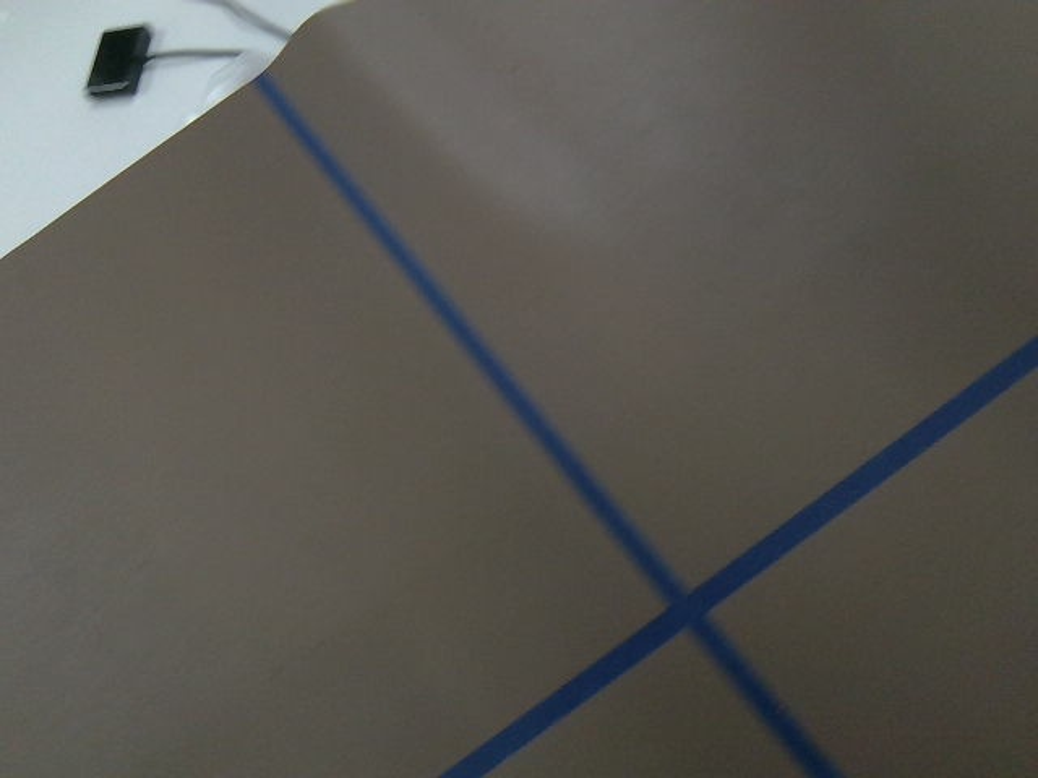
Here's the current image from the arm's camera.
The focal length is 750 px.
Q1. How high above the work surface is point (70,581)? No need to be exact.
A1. Approx. 0 millimetres

